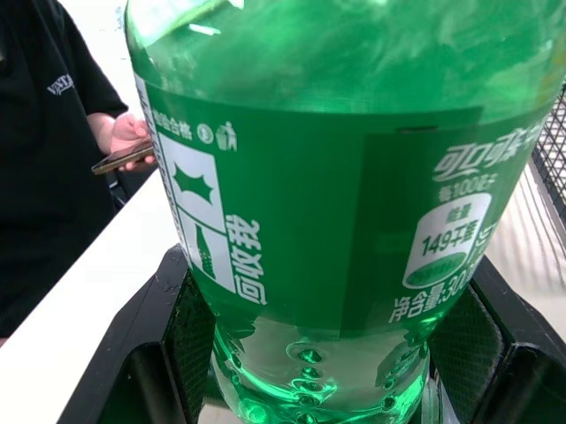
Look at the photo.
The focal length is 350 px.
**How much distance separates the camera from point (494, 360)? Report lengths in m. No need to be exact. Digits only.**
0.06

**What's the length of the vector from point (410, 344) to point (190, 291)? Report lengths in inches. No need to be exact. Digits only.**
2

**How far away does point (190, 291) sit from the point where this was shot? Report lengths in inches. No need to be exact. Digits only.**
3

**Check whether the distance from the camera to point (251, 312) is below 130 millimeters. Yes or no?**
yes

